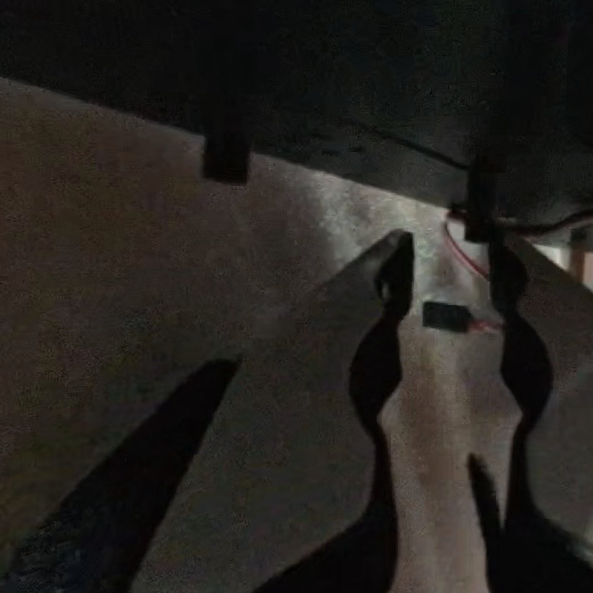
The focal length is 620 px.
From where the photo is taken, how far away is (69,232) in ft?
0.381

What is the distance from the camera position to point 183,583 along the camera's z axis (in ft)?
0.228

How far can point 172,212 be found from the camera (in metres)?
0.130

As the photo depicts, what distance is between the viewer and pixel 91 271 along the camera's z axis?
4.62 inches

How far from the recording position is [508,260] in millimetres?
114

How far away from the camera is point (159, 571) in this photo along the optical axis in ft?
0.233

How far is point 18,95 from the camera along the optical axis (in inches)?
4.49

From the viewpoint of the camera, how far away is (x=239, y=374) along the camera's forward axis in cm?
9.7

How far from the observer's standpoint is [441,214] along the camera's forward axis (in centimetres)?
19.7
